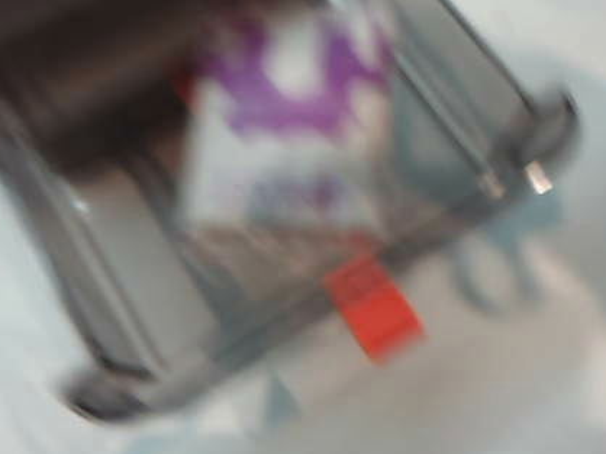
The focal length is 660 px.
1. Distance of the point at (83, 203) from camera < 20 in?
Yes.
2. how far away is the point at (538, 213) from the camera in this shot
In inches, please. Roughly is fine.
I'd say 10 in.
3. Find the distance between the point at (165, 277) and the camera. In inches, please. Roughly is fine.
About 10 in.
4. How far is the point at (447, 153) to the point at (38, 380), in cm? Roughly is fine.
I'd say 18 cm.
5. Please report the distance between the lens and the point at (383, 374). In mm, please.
232 mm, roughly.
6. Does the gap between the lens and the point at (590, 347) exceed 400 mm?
No.
